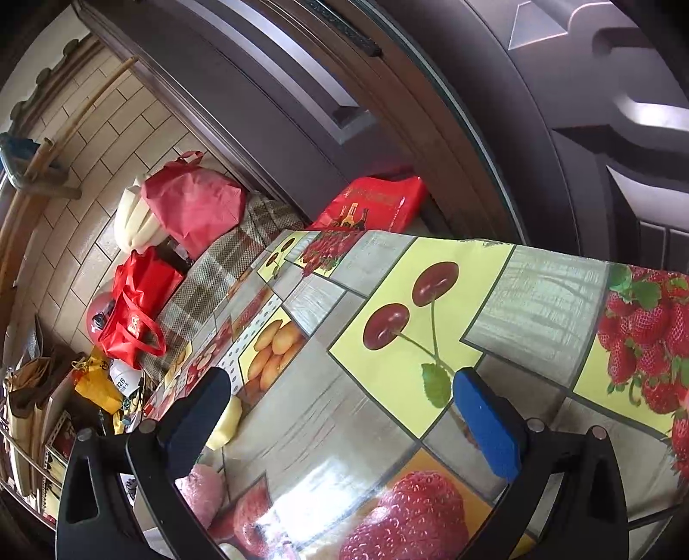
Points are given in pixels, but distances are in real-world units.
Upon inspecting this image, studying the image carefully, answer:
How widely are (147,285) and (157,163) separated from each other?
57.9 cm

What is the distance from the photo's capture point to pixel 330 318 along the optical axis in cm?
24.2

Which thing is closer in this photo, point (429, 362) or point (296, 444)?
point (429, 362)

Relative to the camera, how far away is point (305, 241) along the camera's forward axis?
466mm

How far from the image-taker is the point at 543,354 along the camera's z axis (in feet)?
0.293

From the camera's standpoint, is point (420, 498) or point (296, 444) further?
point (296, 444)

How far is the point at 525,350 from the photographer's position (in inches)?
3.85

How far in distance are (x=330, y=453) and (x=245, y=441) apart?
0.110 meters

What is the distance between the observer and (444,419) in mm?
108

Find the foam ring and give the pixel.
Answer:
(226, 425)

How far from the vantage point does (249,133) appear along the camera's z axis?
2.098 feet

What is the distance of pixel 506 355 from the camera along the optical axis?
0.342 ft

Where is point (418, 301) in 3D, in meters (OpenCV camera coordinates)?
(0.052, 0.006, 0.175)

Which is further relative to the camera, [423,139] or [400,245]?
[423,139]

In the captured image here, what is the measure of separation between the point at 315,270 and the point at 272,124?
1.949 ft

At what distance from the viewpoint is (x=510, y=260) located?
0.134m

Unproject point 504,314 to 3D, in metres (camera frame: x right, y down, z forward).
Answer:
(0.084, 0.012, 0.118)

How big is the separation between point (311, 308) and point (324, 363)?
82 mm
